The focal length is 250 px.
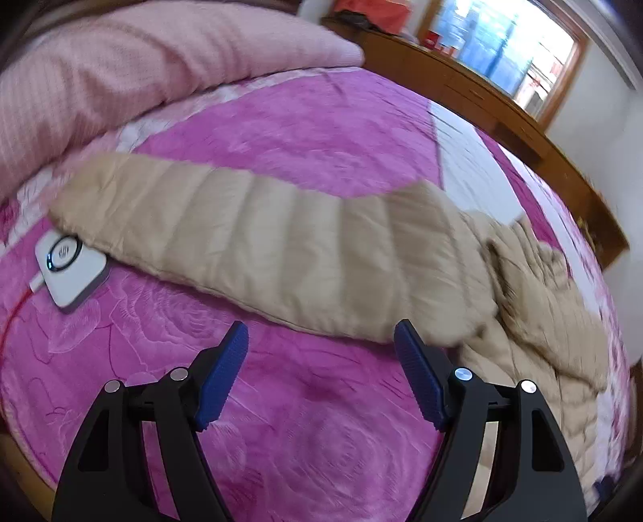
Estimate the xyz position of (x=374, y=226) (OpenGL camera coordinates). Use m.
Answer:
(0.050, 0.033, -0.219)

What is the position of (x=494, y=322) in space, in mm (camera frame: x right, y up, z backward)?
(162, -54, -183)

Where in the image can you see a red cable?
[15, 309]

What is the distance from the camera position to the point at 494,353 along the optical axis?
0.170m

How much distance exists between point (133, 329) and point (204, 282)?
0.061 meters

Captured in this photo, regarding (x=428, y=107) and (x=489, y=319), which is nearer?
(x=489, y=319)

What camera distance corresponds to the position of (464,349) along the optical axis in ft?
0.572

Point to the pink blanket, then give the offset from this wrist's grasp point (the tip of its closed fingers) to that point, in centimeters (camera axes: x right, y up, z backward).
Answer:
(281, 120), offset (-6.1, 26.6, -22.0)

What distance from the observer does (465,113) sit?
4.853ft

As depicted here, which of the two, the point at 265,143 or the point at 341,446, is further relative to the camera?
the point at 265,143

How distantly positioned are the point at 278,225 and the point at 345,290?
2.98 inches

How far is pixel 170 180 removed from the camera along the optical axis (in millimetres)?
188

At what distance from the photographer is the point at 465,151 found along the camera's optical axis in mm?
565

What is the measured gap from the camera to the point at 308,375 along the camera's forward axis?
146mm

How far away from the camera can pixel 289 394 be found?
0.136m

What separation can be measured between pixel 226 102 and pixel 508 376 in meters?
0.558

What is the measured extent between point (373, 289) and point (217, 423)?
0.449 ft

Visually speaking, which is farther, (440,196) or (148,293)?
(440,196)

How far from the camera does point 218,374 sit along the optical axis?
0.254ft
